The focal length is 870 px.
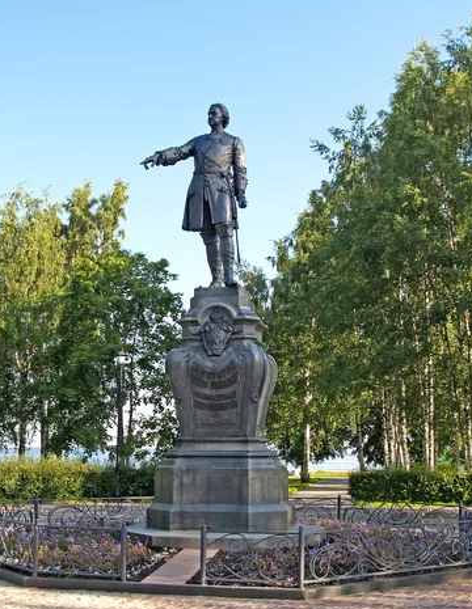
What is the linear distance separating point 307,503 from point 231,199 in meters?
9.73

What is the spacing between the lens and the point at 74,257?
50024 mm

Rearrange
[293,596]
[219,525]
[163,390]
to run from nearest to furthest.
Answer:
[293,596], [219,525], [163,390]

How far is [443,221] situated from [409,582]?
21.8m

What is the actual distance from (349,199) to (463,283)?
7.72 m

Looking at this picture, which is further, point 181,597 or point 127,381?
point 127,381

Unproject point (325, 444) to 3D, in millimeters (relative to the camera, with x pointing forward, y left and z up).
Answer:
(55301, -5734, -8962)

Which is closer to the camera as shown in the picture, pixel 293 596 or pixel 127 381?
pixel 293 596

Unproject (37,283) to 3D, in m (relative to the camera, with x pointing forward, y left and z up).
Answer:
(45.03, 10.38, 1.10)

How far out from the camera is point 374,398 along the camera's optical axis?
38.6m

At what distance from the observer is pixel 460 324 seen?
105ft

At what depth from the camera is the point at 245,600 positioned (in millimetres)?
9851

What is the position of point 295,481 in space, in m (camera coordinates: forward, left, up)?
(46.88, -3.23, -9.60)

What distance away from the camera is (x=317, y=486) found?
42.0 metres

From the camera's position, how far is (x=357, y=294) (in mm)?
31689

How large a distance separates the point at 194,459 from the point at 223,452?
0.45 m

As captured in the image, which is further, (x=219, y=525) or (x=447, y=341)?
(x=447, y=341)

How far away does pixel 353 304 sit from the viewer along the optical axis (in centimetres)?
3198

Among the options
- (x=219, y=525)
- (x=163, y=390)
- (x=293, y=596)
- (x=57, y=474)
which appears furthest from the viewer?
(x=163, y=390)

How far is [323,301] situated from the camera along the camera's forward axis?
107 ft

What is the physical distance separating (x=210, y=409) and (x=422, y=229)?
18.6m

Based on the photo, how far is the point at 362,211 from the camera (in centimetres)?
3228

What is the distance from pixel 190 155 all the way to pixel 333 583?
7.64 m
